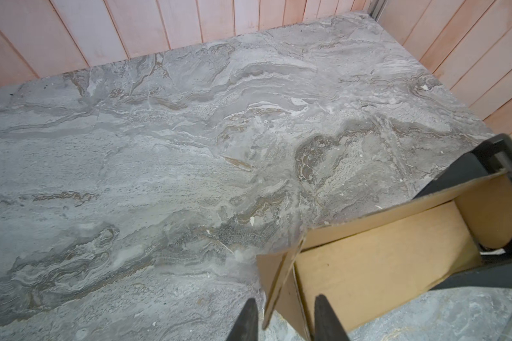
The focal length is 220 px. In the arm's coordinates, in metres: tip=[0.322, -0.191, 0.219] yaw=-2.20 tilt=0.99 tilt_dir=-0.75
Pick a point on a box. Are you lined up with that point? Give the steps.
Box: pixel (372, 261)
Where the gripper would land if it went straight down: (278, 307)
Offset right in the image: about 0.060 m
Offset up in the image: about 0.024 m
Image right, in the arm's axes = (cos(yaw), sin(yaw)) = (cos(-2.20), sin(-2.20)) = (-0.589, -0.808)
Image up, in the arm's axes = (-sin(yaw), cos(yaw)) = (0.808, -0.589)
Move = offset right * image right + offset up * image up = 0.060 * (-0.589, -0.808) + 0.024 * (0.808, -0.589) = (-0.016, -0.063) m
Goal = tip + move = (0.322, -0.191) + (-0.016, -0.063) = (0.306, -0.254) m
Distance to move = sqrt((-0.016)^2 + (-0.063)^2) = 0.065 m
Lined up (within 0.02 m)? 0.065 >= 0.02, so no
